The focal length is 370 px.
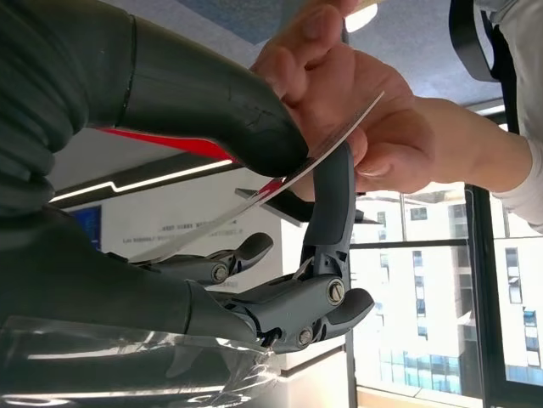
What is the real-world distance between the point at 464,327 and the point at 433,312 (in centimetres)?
31.3

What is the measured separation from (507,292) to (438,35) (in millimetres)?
2260

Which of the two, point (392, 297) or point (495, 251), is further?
point (392, 297)

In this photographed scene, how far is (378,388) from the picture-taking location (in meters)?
3.749

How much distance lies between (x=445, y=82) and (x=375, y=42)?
0.857 metres

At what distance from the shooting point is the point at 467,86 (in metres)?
2.653

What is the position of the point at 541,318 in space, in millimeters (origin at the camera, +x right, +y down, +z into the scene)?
(2219, 939, 2769)

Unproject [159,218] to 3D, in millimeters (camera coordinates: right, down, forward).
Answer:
(-1265, 171, 4292)

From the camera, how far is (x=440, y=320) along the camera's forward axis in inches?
134.23

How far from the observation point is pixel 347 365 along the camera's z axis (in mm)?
3777

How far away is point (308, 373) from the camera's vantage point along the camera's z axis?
10.821 ft

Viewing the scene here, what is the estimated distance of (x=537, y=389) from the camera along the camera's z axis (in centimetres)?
271.7

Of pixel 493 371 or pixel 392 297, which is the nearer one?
pixel 493 371

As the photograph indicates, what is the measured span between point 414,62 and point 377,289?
7.989ft

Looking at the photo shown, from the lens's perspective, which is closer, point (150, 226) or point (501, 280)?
point (501, 280)

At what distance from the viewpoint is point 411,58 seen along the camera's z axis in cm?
223.1

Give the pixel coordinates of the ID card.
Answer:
(333,140)

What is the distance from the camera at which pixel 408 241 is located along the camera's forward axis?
3689 mm
